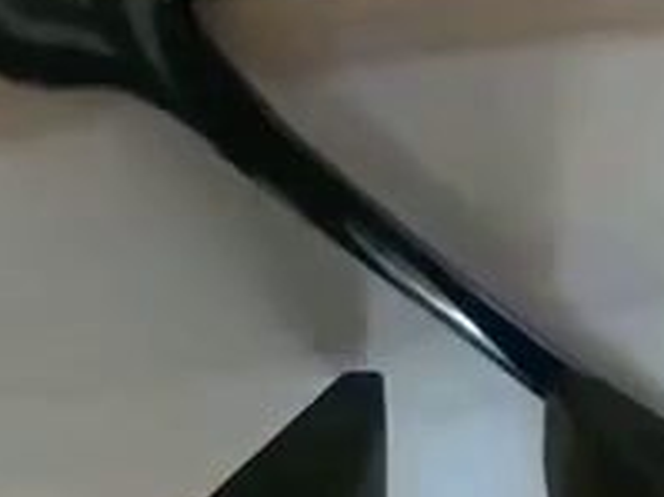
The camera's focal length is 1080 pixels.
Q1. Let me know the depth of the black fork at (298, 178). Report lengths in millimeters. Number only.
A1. 109

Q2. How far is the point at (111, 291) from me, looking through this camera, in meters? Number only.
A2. 0.114

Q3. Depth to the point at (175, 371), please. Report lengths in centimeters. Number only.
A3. 11.9

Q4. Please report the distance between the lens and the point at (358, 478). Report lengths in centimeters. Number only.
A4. 8.1

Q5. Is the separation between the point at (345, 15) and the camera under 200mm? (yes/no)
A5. yes

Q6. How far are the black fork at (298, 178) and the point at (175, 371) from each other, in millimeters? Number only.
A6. 27

